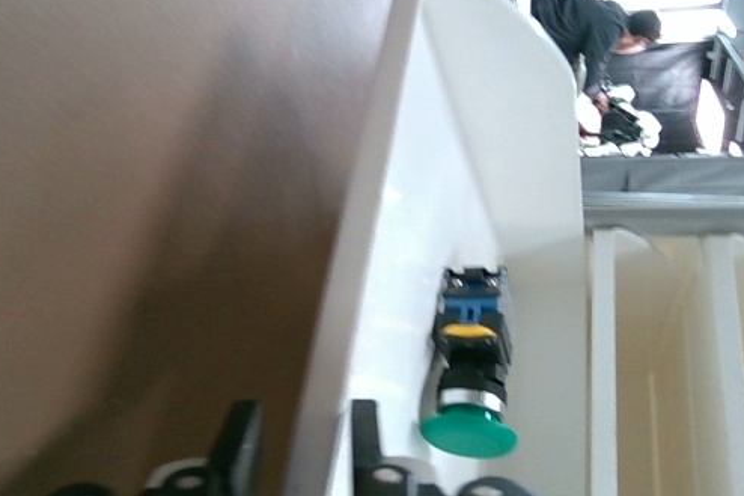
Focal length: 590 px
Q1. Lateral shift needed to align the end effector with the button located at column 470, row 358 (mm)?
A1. 68mm right or so.

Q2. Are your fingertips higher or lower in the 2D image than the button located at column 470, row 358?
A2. In the 2D image, the fingertips appear lower than the button located at column 470, row 358.

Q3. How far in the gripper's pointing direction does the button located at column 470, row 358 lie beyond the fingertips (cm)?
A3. Approximately 10.0cm.

